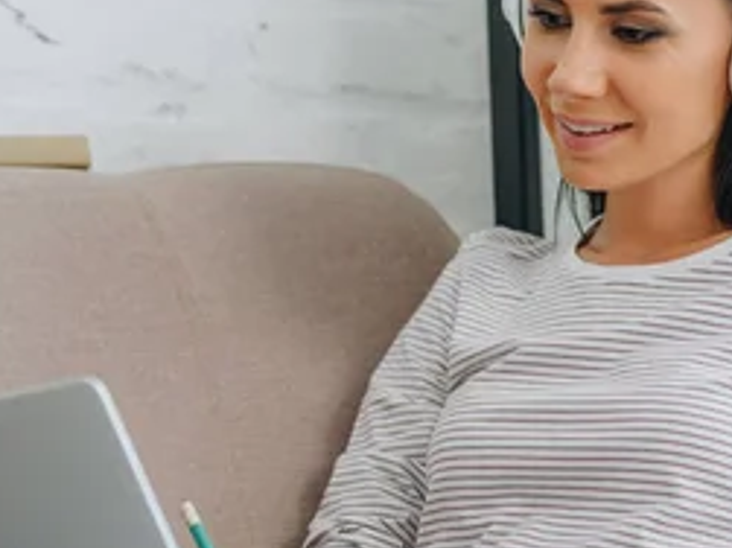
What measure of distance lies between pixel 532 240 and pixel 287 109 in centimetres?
44

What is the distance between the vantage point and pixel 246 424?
169cm

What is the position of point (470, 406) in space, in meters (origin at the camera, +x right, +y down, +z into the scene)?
(0.07, 0.09, 1.58)

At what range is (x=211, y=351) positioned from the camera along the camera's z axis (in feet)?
5.58

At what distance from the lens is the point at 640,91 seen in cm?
153

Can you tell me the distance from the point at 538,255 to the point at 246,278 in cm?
21

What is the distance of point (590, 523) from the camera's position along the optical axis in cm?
148

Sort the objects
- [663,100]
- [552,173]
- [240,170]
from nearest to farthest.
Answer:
1. [663,100]
2. [240,170]
3. [552,173]

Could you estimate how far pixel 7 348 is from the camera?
163 cm

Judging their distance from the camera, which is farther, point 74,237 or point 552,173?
point 552,173

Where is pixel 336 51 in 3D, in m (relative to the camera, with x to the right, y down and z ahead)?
(-0.03, -0.19, 2.14)

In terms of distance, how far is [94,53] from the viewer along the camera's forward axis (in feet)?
6.67

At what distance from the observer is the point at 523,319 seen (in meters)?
1.62

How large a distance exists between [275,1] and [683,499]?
80cm

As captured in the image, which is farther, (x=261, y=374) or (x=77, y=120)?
(x=77, y=120)

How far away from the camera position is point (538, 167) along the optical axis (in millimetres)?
2128

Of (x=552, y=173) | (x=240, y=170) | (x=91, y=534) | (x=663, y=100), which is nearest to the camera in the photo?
(x=91, y=534)

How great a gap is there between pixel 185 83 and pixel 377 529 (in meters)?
0.58

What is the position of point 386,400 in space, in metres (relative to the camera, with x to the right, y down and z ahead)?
(0.01, 0.09, 1.67)

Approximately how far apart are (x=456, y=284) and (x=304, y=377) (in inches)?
5.0

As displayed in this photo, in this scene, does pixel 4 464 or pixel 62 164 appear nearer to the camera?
pixel 4 464

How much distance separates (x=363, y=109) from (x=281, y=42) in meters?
0.10

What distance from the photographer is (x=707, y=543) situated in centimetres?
144
